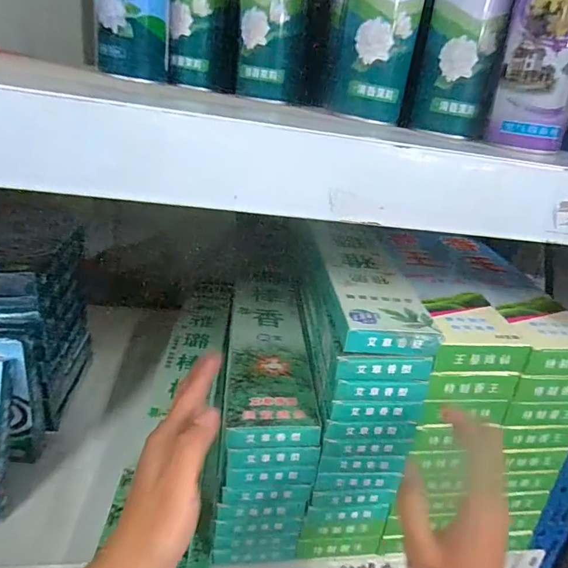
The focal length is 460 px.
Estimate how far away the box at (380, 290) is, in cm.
42.3
